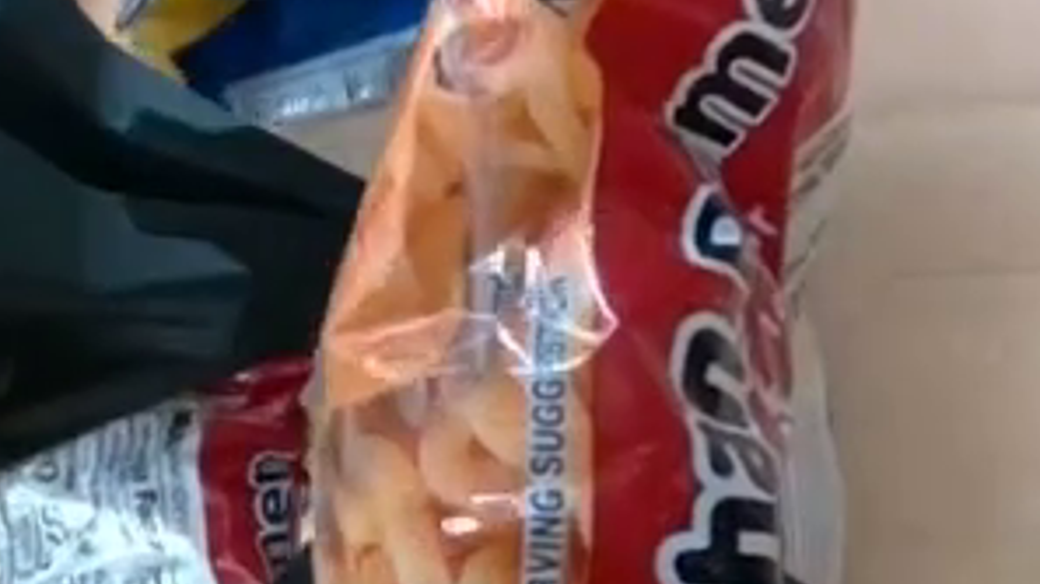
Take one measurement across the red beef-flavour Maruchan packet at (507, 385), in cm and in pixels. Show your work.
Actual span ≈ 3.3 cm
Opposite edges: (314, 374), (789, 401)
Span in the image = √((789 − 314)² + (401 − 374)²) = 476 px
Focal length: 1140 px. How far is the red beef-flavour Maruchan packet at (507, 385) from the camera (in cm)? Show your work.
Distance = focal length × actual span / span in the image = 1140 × 3.3 / 476 = 7.9 cm
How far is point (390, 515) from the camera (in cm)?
7.6
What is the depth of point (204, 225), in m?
0.15
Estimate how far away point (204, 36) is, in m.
0.19
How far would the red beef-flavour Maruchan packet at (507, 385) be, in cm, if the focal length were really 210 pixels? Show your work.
Distance = focal length × actual span / span in the image = 210 × 3.3 / 476 = 1.5 cm
